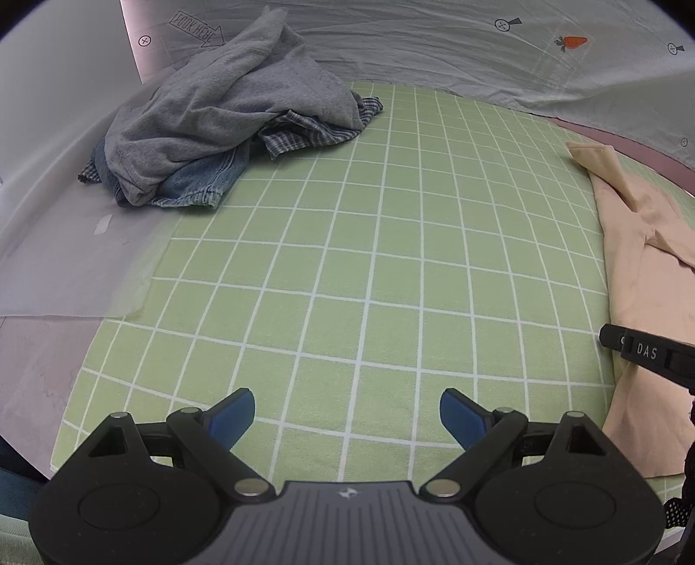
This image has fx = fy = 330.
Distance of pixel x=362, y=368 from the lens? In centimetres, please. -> 19.6
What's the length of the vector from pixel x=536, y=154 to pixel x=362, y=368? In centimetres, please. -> 40.8
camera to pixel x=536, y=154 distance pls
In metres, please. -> 0.364
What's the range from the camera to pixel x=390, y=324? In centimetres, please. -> 21.3
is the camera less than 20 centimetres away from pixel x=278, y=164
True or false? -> False
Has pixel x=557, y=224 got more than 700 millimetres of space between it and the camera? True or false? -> False
